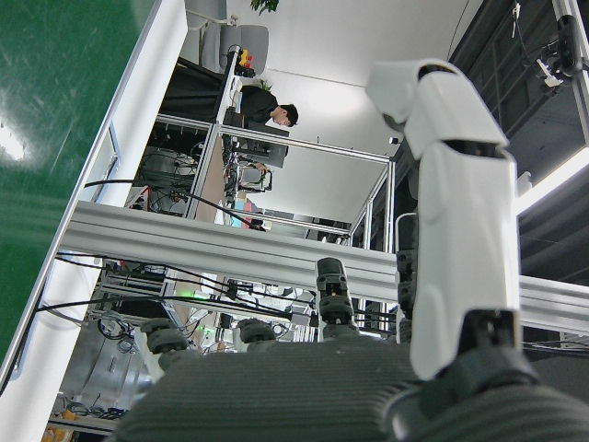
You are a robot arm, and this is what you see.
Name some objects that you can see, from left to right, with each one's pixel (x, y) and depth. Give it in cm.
- aluminum profile beam: [124, 233], 53.7 cm
- aluminum profile beam: [545, 304], 57.1 cm

